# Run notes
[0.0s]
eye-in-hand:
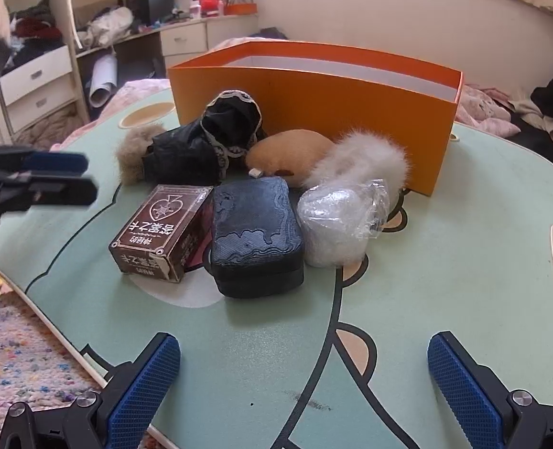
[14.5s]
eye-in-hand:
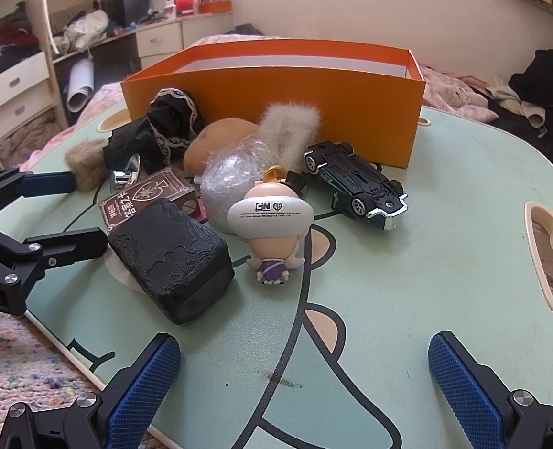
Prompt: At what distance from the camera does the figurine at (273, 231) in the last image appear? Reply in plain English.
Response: The figurine at (273, 231) in the last image sits about 5 in away.

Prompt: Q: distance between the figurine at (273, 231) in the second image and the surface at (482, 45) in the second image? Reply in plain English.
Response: Best guess: 58 in.

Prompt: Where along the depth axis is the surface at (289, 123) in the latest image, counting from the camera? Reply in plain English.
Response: The depth is 7 in.

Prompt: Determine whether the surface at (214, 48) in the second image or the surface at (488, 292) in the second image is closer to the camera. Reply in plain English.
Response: It looks like the surface at (488, 292) in the second image is nearer.

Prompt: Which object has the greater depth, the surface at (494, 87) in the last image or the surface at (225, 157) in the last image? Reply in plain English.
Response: The surface at (494, 87) in the last image is deeper.

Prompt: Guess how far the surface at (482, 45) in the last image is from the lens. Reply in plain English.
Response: Its depth is about 36 in.

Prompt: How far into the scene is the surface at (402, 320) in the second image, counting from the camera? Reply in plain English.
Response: Around 5 in.

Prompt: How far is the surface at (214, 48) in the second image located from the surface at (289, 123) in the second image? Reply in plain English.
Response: Estimated: 8 in.

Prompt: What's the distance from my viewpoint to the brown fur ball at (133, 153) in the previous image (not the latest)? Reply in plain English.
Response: Roughly 8 in.

